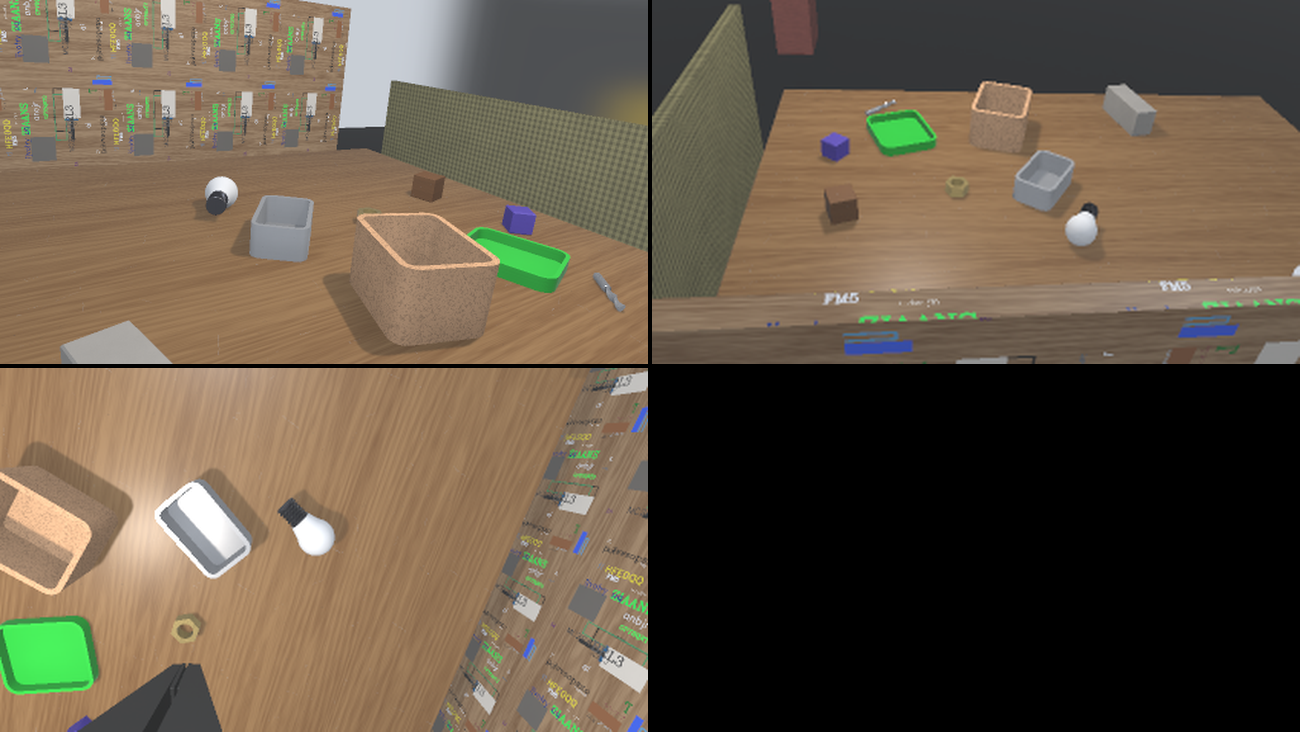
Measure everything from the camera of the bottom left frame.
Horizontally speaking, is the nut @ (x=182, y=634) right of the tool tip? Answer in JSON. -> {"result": false}
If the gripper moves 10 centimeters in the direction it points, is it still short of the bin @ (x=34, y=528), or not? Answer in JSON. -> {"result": true}
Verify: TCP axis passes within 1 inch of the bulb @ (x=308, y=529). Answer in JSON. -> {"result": false}
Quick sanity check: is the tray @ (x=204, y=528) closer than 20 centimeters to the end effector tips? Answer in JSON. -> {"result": false}
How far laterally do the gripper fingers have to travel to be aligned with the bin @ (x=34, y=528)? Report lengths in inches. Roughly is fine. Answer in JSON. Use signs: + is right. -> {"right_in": -11}
